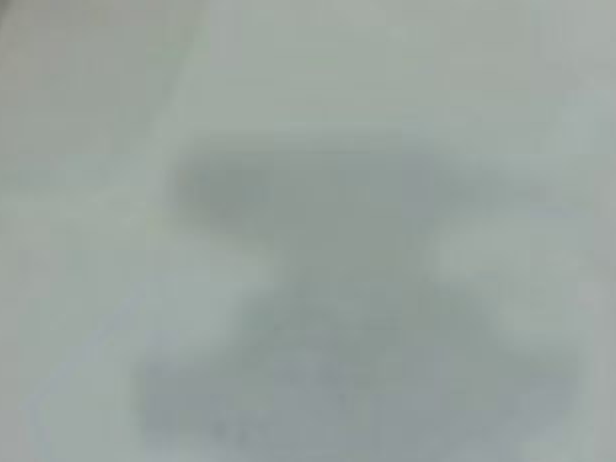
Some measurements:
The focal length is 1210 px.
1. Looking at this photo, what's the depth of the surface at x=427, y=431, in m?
about 0.45 meters
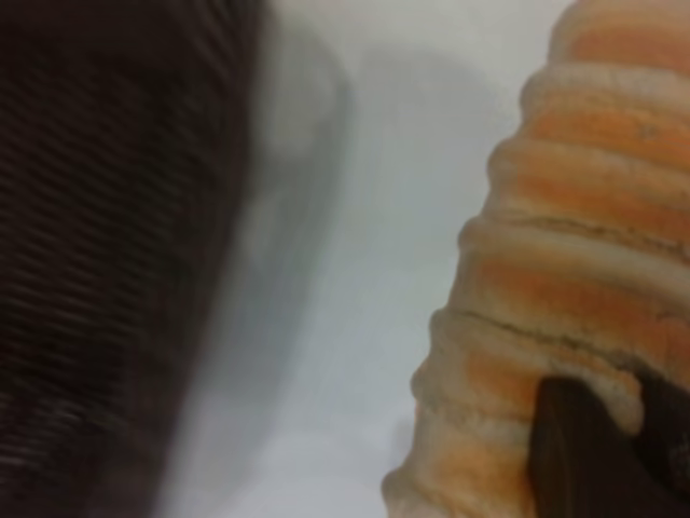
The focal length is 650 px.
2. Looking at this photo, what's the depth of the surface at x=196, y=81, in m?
about 0.27 meters
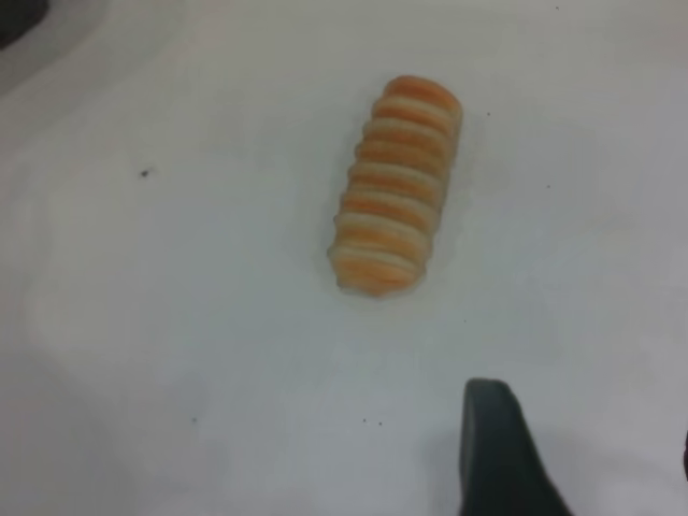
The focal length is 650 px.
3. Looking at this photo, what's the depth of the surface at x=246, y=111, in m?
about 0.47 meters
